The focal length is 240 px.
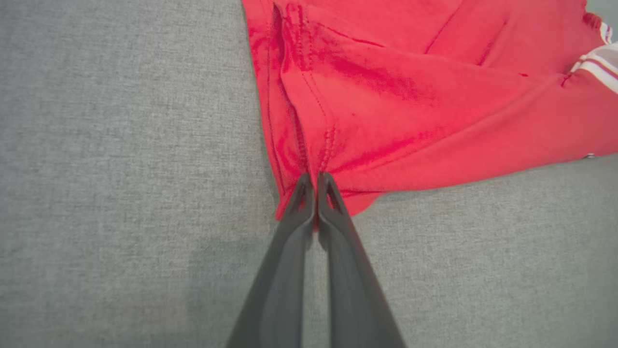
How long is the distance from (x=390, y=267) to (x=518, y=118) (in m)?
0.145

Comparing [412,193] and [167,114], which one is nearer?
[167,114]

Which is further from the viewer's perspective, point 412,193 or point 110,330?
point 412,193

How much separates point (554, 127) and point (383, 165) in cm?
15.4

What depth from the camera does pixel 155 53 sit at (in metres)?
0.132

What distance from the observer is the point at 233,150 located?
0.128 m

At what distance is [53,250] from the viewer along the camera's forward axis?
100 mm

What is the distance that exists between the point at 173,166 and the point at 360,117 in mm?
105

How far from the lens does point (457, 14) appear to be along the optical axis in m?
0.182

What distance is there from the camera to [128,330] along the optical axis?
3.97 inches

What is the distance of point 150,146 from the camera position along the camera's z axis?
11.9 centimetres

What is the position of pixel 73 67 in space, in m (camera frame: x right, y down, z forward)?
(-0.129, -0.051, 0.120)

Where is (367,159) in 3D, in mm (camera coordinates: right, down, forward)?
(33, -2, 137)

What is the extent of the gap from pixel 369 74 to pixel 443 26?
86 mm

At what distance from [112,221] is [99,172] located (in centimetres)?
2.5

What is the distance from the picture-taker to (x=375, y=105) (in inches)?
5.73

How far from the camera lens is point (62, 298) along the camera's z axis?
97mm

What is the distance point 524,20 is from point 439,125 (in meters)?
0.156

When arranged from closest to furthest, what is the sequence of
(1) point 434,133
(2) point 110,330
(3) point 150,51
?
(2) point 110,330 < (3) point 150,51 < (1) point 434,133

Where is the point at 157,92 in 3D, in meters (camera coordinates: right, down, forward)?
(-0.084, -0.038, 0.126)

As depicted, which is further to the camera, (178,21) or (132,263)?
(178,21)

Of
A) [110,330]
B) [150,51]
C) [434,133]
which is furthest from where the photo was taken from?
[434,133]

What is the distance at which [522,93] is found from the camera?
6.69 inches
